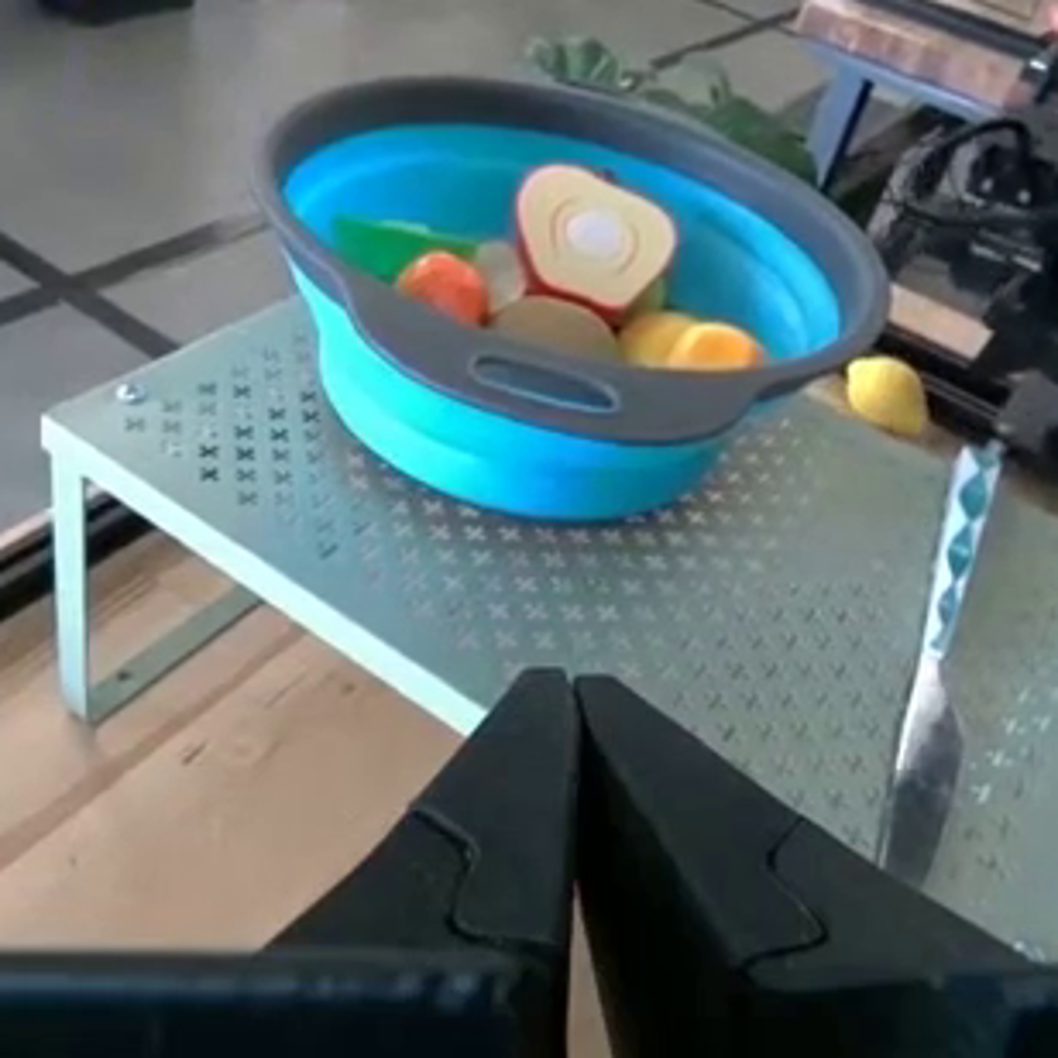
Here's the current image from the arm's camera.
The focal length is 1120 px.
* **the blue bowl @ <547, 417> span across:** 6.2 inches
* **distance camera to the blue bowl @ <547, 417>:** 9.9 inches
